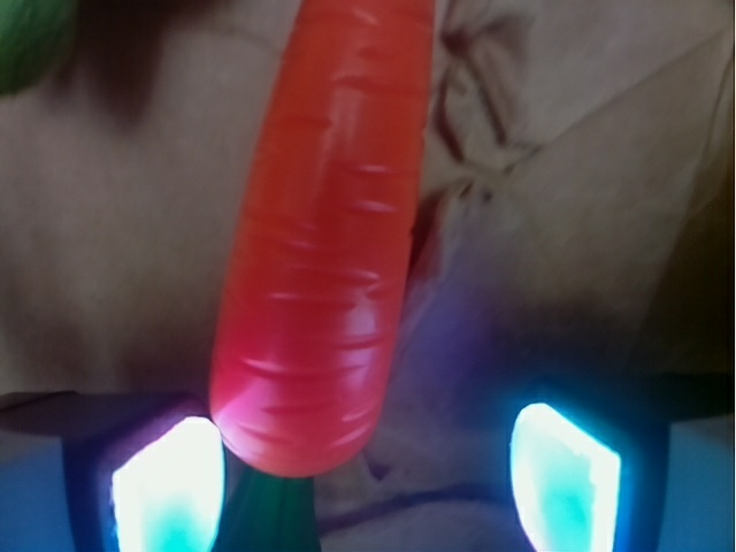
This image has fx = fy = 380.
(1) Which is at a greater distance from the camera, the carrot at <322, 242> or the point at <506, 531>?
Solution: the point at <506, 531>
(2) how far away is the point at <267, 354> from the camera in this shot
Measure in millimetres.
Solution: approx. 60 mm
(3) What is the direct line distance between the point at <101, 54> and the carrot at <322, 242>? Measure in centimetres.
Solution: approx. 4.7 cm
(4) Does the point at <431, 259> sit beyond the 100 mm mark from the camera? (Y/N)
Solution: N
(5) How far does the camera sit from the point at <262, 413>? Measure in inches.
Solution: approx. 2.4 in
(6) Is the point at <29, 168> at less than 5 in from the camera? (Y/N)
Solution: Y
